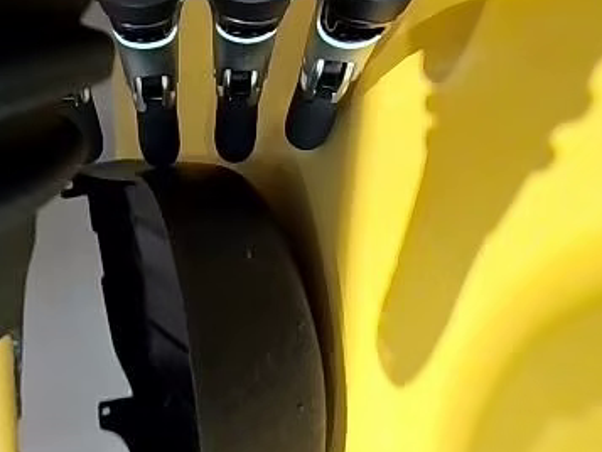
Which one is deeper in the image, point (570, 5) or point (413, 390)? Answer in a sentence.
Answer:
Point (413, 390) is further away.
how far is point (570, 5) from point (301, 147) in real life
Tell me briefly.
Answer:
Approximately 3.1 in.
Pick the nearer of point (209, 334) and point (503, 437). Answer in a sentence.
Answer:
Point (503, 437) is nearer the lens.
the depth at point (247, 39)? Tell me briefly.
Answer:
Somewhere near 5.2 in.
